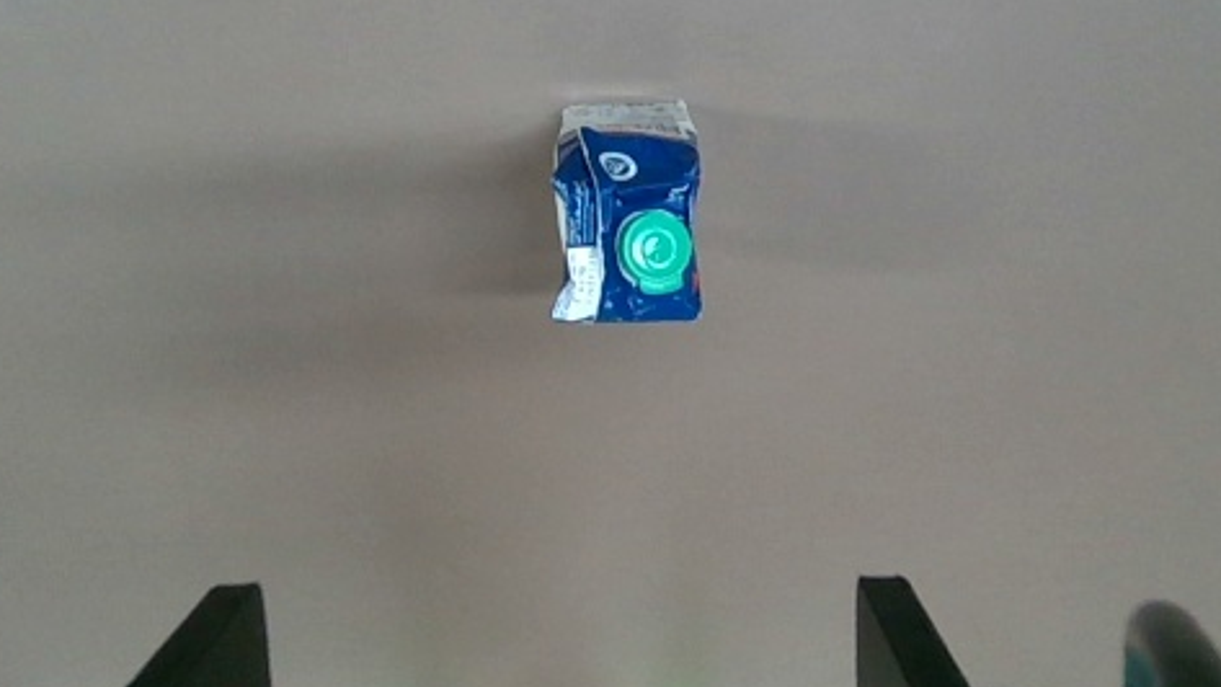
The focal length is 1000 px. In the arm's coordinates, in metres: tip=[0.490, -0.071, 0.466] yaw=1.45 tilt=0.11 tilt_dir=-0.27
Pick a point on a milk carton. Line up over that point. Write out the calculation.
Milk carton: pixel (628, 225)
Where the gripper would land: (606, 227)
Error right in the image ≈ 0.009 m
Error up in the image ≈ 0.000 m
Image right, in the arm's axes = (cos(yaw), sin(yaw)) = (cos(1.45), sin(1.45)) = (0.121, 0.993)
Image up, in the arm's axes = (-sin(yaw), cos(yaw)) = (-0.993, 0.121)
Move = error right × image right + error up × image up = 0.009 × (0.121, 0.993) + 0.000 × (-0.993, 0.121) = (0.001, 0.009) m
Goal = tip + move = (0.490, -0.071) + (0.001, 0.009) = (0.491, -0.062) m
Distance to move = √(0.001² + 0.009²) = 0.009 m
Lined up to begin with (within 0.02 m)? 0.009 < 0.02, so yes
